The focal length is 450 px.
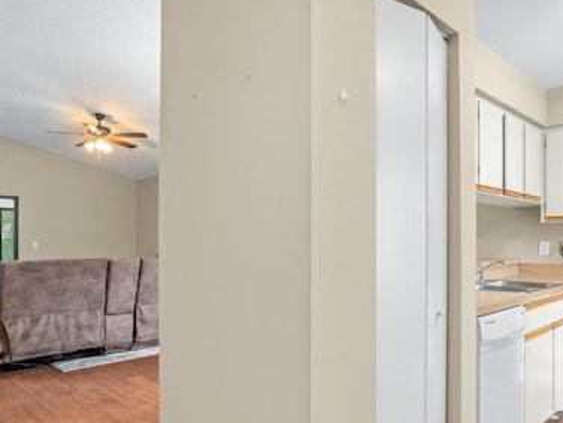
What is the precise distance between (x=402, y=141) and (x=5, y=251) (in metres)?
7.95

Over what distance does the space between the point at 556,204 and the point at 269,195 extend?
3.09 metres

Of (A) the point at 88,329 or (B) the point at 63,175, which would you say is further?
(B) the point at 63,175

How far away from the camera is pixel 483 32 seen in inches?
108

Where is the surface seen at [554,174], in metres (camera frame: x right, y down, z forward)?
(2.09, -0.27, 3.51)

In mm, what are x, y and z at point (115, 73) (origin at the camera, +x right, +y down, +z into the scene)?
(-1689, -1383, 4704)

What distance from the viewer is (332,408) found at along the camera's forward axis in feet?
3.78

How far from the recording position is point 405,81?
1.51m

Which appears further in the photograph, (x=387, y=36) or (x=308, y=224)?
(x=387, y=36)

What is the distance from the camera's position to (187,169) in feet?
5.01

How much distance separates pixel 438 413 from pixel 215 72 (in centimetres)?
145

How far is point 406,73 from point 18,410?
319cm

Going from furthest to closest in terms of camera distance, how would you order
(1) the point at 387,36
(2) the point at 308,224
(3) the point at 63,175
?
(3) the point at 63,175 > (1) the point at 387,36 > (2) the point at 308,224

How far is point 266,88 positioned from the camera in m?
1.26

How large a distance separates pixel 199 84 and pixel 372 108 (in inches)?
22.2

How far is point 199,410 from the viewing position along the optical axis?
1.41 meters

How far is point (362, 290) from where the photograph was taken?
127 cm

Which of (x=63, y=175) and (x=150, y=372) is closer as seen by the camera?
(x=150, y=372)

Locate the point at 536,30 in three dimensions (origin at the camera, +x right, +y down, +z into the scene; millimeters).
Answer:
(1470, -1030, 2724)

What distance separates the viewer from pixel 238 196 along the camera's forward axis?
1325 millimetres

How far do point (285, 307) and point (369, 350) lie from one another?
0.32 meters

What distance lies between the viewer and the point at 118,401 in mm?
3150

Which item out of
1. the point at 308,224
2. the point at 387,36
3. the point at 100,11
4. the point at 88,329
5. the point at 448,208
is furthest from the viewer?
the point at 88,329
